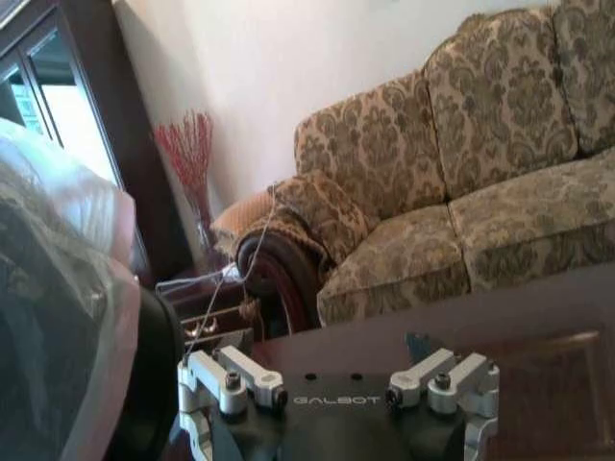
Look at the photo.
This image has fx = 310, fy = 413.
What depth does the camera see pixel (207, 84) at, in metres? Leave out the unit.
2.209
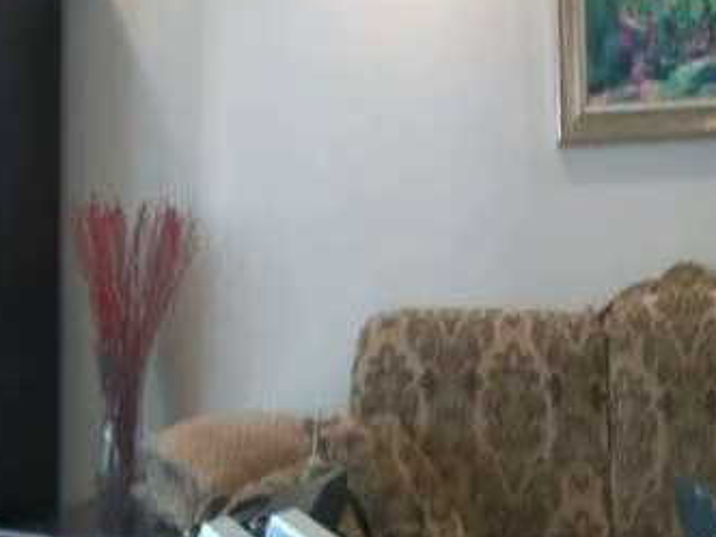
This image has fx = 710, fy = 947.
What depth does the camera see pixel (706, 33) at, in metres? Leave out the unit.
2.135
